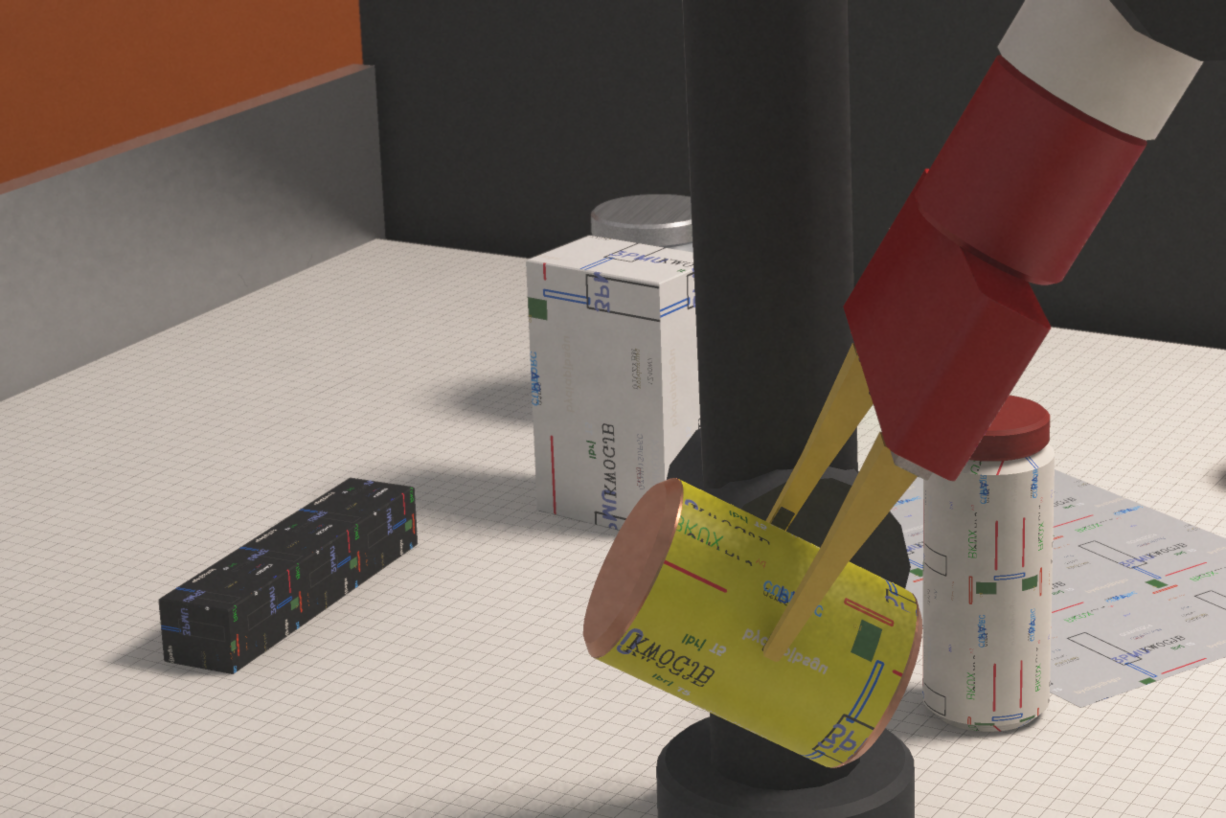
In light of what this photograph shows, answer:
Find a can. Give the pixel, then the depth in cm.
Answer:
[719, 613], 99.9 cm

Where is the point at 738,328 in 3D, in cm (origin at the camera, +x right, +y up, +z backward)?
(5.1, 3.3, -111.0)

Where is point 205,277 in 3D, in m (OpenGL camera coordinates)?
(-0.294, 0.095, -1.982)

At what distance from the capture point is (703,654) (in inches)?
39.50

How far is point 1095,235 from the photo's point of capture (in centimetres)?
187.9

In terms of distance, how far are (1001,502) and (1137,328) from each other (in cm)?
66.2

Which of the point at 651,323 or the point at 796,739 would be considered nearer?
the point at 796,739

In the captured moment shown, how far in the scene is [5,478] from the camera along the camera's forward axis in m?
1.673

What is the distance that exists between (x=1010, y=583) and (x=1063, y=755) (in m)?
0.084

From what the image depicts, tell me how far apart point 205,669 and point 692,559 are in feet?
1.539

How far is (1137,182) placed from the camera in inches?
72.90

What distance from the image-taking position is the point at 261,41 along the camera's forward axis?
16.063 ft

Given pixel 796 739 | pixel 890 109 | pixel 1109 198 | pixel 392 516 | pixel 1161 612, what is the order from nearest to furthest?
pixel 1109 198 < pixel 796 739 < pixel 1161 612 < pixel 392 516 < pixel 890 109

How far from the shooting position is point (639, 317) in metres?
1.505

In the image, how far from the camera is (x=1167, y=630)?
140.2 cm

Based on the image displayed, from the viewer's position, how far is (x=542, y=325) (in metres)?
1.548

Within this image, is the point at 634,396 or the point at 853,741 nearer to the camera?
the point at 853,741

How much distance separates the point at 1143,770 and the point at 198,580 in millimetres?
489
